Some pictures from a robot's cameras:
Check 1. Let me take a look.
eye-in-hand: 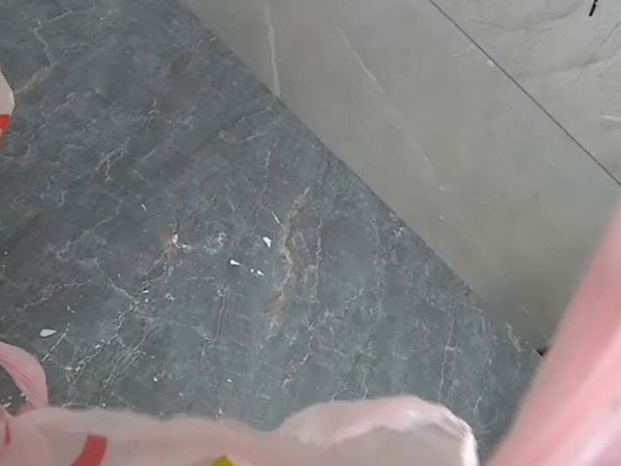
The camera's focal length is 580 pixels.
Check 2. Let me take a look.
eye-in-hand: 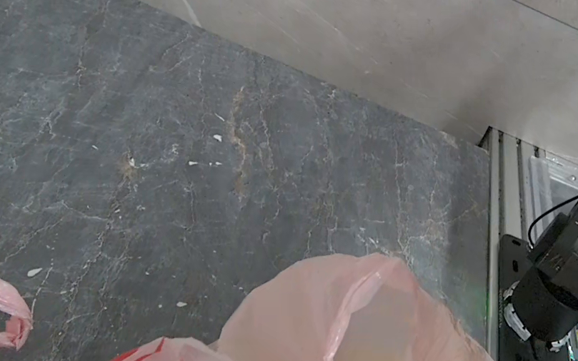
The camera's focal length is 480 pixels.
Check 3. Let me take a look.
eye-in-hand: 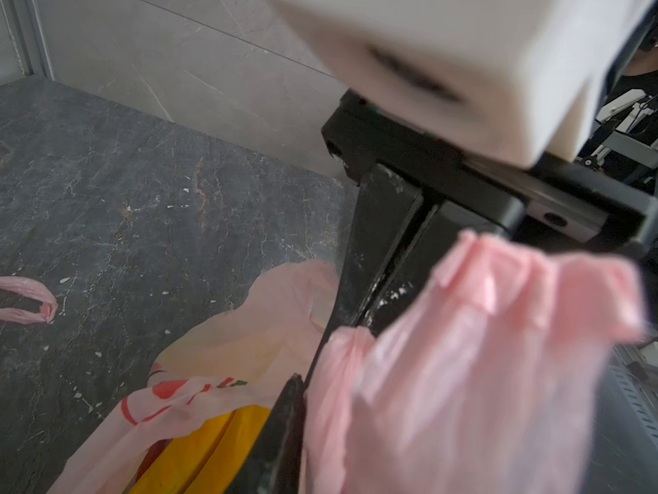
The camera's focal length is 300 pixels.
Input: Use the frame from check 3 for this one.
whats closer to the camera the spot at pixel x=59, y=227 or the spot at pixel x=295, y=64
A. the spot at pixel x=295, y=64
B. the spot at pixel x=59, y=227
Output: B
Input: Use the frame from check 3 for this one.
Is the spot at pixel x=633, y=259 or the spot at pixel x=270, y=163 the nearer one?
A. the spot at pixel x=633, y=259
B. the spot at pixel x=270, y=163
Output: A
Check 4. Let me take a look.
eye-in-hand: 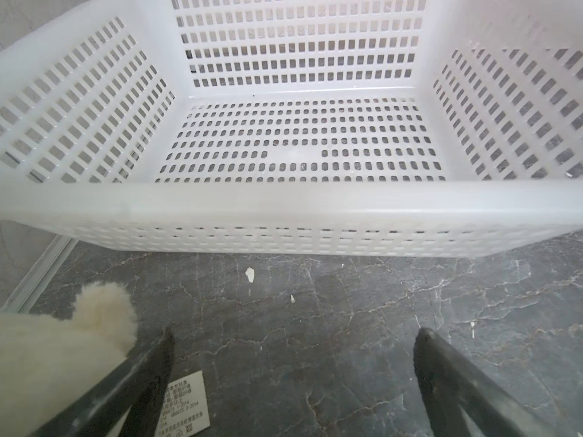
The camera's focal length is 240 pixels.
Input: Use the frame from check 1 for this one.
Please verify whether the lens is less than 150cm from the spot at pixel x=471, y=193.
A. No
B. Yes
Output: B
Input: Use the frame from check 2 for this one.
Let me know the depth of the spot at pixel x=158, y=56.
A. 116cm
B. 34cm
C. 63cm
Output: C
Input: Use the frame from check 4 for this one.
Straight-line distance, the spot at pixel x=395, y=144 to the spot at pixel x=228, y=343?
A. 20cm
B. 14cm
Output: A
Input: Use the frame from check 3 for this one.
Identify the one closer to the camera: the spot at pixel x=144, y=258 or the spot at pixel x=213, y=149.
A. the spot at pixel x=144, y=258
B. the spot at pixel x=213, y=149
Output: A
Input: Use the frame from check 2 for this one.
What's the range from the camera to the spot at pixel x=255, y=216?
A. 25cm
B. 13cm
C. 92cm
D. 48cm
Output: D
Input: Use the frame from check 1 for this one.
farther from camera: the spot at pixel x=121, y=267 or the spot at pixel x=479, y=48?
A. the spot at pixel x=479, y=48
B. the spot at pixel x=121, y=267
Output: A
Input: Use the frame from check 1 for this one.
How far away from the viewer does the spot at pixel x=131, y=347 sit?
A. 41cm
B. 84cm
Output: A
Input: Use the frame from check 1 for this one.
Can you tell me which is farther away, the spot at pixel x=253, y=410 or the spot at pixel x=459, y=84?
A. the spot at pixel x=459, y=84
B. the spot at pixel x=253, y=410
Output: A
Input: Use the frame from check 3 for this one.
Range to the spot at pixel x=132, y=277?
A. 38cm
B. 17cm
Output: A
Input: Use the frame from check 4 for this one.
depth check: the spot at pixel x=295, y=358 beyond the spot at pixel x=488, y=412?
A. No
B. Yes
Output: B
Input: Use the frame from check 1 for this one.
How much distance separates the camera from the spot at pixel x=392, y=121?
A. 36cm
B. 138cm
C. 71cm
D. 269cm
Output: C
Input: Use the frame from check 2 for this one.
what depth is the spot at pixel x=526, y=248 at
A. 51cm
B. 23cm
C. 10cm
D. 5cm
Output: A
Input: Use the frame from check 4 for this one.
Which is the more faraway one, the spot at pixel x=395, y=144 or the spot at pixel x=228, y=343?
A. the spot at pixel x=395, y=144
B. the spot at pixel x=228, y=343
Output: A
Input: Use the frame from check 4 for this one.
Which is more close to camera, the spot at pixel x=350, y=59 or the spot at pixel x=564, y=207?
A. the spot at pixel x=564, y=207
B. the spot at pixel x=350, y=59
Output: A
